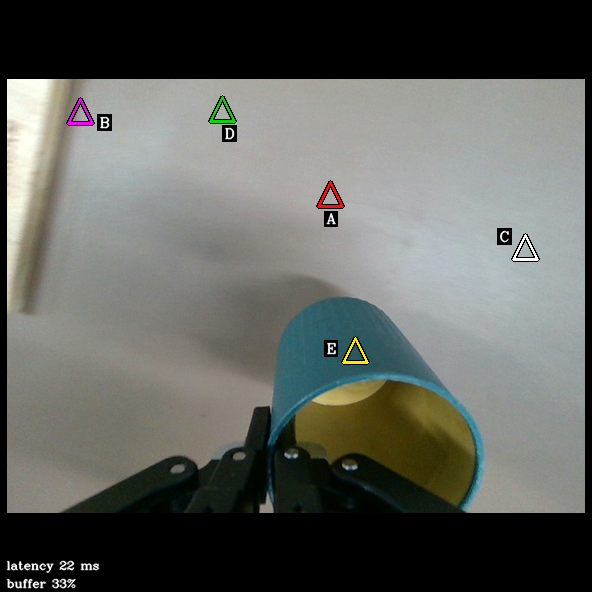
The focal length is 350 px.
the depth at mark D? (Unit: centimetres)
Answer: 26.6 centimetres
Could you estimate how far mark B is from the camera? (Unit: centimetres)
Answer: 27.7 centimetres
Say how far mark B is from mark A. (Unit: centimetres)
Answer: 21.1 centimetres
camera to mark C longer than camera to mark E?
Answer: yes
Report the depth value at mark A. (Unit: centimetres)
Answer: 26.7 centimetres
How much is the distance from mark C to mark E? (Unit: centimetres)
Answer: 20.3 centimetres
